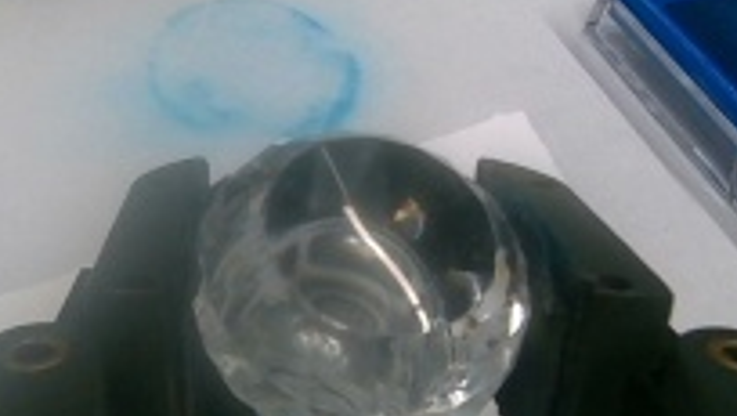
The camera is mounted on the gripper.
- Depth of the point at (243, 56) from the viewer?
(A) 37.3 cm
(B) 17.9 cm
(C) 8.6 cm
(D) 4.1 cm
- B
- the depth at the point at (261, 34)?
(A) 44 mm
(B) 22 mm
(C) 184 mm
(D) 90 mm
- C
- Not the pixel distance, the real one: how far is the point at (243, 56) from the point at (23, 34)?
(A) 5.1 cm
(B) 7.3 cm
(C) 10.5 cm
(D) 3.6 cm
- A
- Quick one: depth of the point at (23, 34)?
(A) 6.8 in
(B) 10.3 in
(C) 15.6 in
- A
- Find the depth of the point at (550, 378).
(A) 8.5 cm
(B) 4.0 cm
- A
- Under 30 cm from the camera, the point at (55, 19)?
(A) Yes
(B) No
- A
